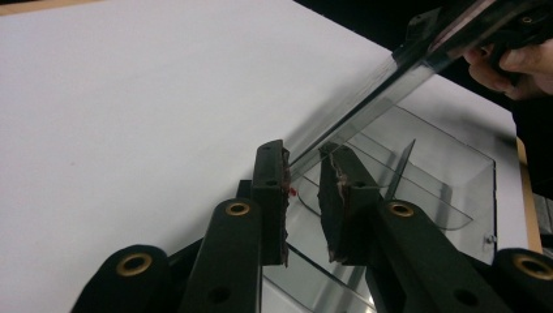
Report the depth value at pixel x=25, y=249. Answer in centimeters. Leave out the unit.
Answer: 14.4
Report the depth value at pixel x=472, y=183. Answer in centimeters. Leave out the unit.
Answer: 23.8
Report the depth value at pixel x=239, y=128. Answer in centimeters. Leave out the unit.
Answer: 24.5
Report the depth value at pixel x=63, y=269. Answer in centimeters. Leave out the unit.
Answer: 14.3
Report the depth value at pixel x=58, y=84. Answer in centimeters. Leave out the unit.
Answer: 22.6
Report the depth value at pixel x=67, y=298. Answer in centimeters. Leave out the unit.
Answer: 13.5
